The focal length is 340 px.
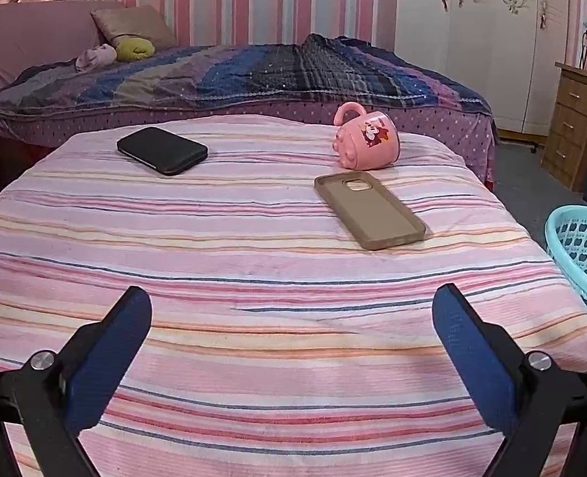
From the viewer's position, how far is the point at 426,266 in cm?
29.4

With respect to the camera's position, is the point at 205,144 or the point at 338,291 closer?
the point at 338,291

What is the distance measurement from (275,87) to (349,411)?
3.137ft

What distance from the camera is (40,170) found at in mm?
423

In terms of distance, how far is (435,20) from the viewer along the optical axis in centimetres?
185.2

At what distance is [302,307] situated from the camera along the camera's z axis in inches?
10.10

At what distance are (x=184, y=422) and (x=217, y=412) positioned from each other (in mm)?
20

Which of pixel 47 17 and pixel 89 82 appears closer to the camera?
pixel 89 82

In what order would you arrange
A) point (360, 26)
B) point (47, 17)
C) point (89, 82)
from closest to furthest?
point (89, 82) < point (47, 17) < point (360, 26)

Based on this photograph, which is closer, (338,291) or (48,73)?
(338,291)

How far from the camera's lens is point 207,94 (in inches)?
37.13

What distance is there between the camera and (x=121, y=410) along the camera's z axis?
16.9 centimetres

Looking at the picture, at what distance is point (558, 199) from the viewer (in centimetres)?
147.8

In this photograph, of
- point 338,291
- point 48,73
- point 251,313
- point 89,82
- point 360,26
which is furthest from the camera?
point 360,26

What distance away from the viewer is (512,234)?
32.8 centimetres

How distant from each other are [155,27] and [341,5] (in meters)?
1.541

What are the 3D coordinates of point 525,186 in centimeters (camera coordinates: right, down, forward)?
(129.8, -24.8, 159.8)

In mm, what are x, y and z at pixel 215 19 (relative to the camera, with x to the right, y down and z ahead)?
(-658, -1802, 2401)

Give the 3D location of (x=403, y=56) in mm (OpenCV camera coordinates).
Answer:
(763, -1219, 2022)

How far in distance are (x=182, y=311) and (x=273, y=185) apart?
219 millimetres

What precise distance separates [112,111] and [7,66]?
0.986 m

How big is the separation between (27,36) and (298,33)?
6.794 feet

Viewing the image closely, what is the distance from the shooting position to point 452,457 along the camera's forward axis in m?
0.153
